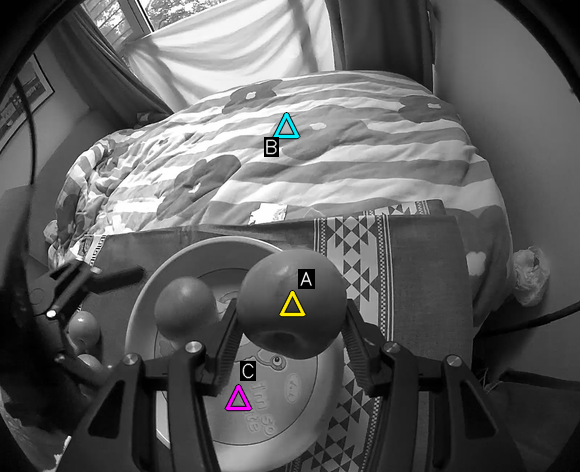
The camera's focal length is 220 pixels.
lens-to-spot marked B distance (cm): 62.5
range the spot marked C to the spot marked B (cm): 69.5
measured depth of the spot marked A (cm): 8.5
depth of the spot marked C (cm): 14.8
